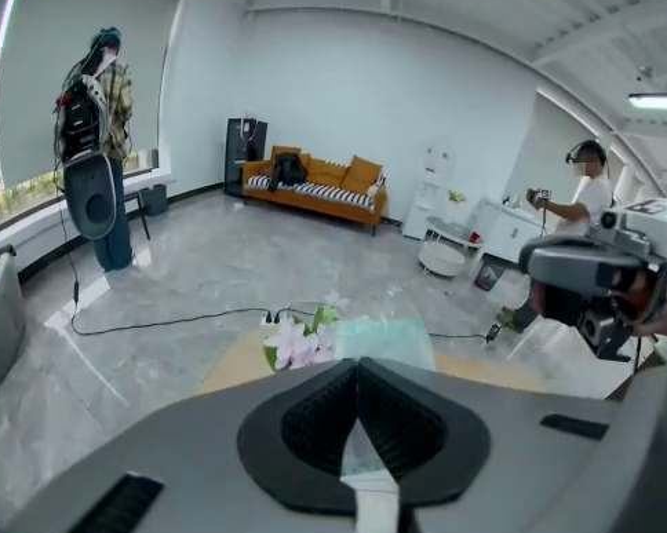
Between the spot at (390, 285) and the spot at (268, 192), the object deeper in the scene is the spot at (268, 192).
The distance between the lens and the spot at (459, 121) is 2.01 meters.
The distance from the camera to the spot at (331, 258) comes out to 1.86 meters.
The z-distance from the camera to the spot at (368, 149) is 2.49 meters.
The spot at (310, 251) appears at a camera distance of 1.90 meters.
